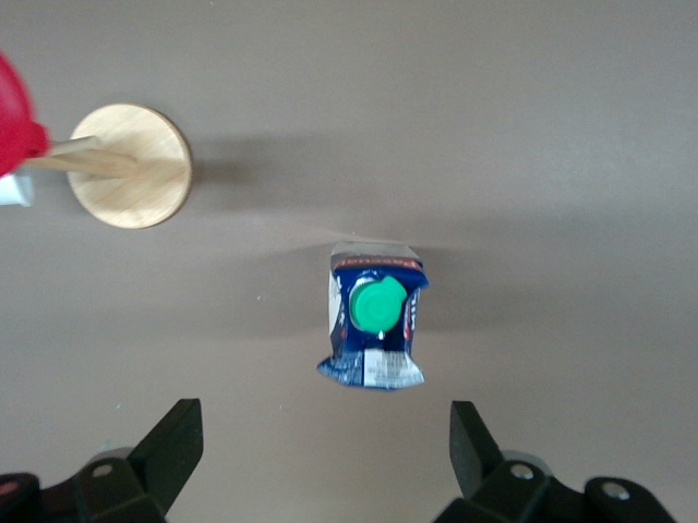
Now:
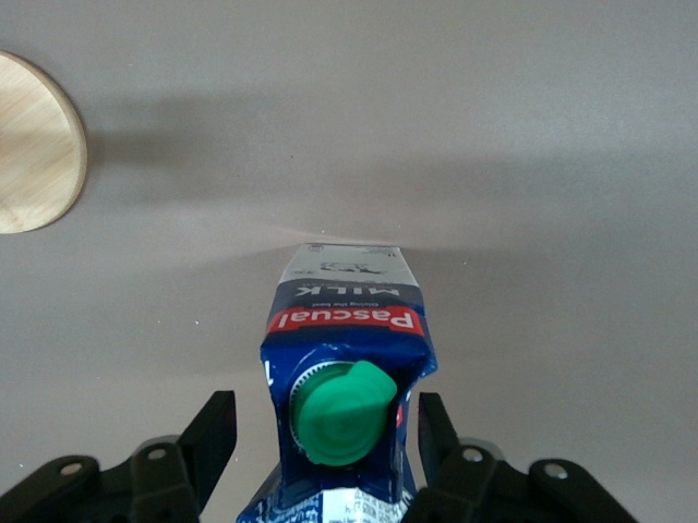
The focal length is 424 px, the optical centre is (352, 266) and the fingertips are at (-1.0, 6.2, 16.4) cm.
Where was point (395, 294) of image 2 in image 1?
[405, 257]
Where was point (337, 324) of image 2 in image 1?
[373, 263]
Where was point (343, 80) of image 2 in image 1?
[372, 128]
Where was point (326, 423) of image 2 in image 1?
[369, 308]
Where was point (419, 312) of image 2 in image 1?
[419, 264]
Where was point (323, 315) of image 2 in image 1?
[365, 260]
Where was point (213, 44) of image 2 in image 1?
[283, 103]
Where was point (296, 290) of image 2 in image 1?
[345, 255]
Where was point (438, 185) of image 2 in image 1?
[438, 202]
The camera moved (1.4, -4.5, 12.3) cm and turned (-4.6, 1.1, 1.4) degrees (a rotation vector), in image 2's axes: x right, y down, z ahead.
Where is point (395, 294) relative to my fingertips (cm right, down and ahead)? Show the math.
Same point in image 1: (405, 257)
Lens distortion: small
Corrected for the turn = (405, 257) rotated by (4.6, -1.1, -1.4) degrees = (396, 222)
Parallax in y = 222 - 294 = -72 px
Pixels from centre = 222 - 266 = -44 px
Depth = (focal length * move down - pixels from centre * move ahead) / parallax = (424 * (-4.5) - (-44) * 12.3) / (-72) = (-1908 - (-541.2)) / (-72) = -1366.8 / (-72) = 19.0 cm
Right of the camera = (x - centre x) * depth / focal length = (395 - 352) * 19.0 / 424 = 1.9 cm
Down from the camera = (y - centre y) * depth / focal length = (294 - 266) * 19.0 / 424 = 1.3 cm
Offset = (right, down, depth) - fingertips = (1.9, 1.3, 19.0) - (-1.0, 6.2, 16.4) = (2.9, -4.9, 2.6) cm
Would closing now pinch that exact spot? no
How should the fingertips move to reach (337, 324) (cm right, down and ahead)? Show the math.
Same point in image 1: (373, 263)
Lens distortion: small
Corrected for the turn = (373, 263) rotated by (4.6, -1.1, -1.4) degrees = (364, 228)
Parallax in y = 228 - 324 = -96 px
Pixels from centre = 228 - 266 = -38 px
Depth = (focal length * move down - pixels from centre * move ahead) / parallax = (424 * (-4.5) - (-38) * 12.3) / (-96) = (-1908 - (-467.4)) / (-96) = -1440.6 / (-96) = 15.0 cm
Right of the camera = (x - centre x) * depth / focal length = (337 - 352) * 15.0 / 424 = -0.5 cm
Down from the camera = (y - centre y) * depth / focal length = (324 - 266) * 15.0 / 424 = 2.1 cm
Offset = (right, down, depth) - fingertips = (-0.5, 2.1, 15.0) - (-1.0, 6.2, 16.4) = (0.5, -4.1, -1.4) cm
Would closing now pinch that exact spot? no
